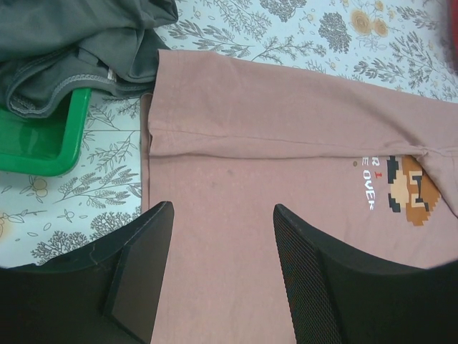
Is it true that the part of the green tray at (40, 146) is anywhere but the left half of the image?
no

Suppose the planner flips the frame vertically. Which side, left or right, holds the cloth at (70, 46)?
left

